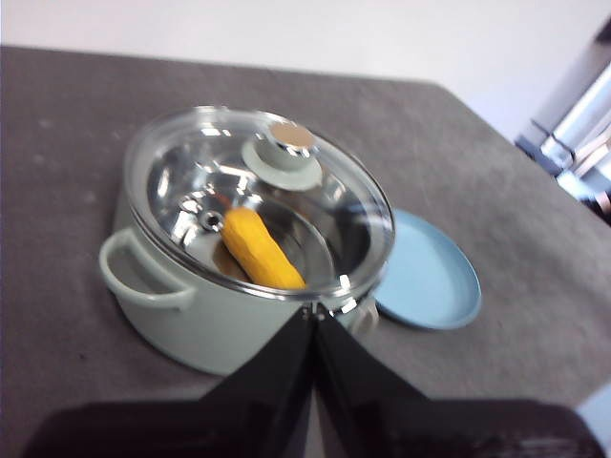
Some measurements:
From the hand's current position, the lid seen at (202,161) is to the left.
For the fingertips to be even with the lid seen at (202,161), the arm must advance 30.4 cm.
